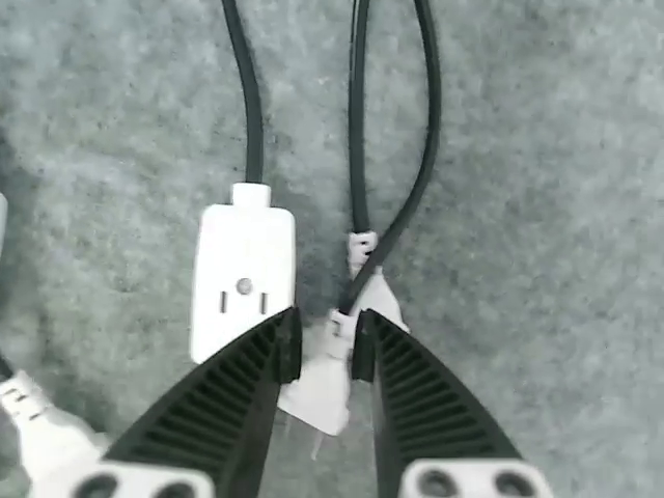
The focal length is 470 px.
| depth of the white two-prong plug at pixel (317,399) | 16.2 cm. |
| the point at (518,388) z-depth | 18.9 cm. |
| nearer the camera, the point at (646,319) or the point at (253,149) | The point at (253,149). |
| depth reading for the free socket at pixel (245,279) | 14.5 cm. |
